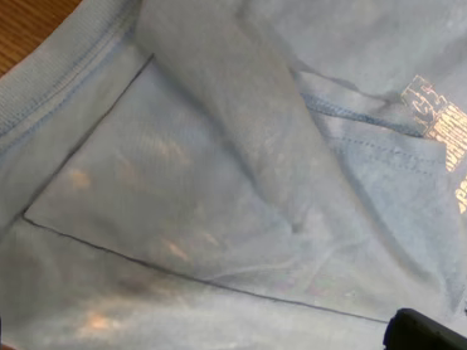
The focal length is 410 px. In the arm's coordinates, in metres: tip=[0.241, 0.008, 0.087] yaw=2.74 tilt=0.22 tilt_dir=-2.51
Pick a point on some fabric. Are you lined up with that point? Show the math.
Fabric: at (271, 160)
Spot straight below the gripper: (169, 195)
Gap right in the picture ≈ 0.047 m
Gap up in the picture ≈ 0.017 m
Picture right, in the arm's axes = (cos(yaw), sin(yaw)) = (cos(2.74), sin(2.74)) = (-0.920, 0.391)
Picture up, in the arm's axes = (-sin(yaw), cos(yaw)) = (-0.391, -0.920)
Move = gap right · picture right + gap up · picture up = 0.047 · (-0.920, 0.391) + 0.017 · (-0.391, -0.920) = (-0.050, 0.003) m
Target = tip + move = (0.241, 0.008) + (-0.050, 0.003) = (0.191, 0.011) m
Distance to move = √((-0.050)² + 0.003²) = 0.050 m
Lined up (within 0.02 m)? 0.050 ≥ 0.02, so no
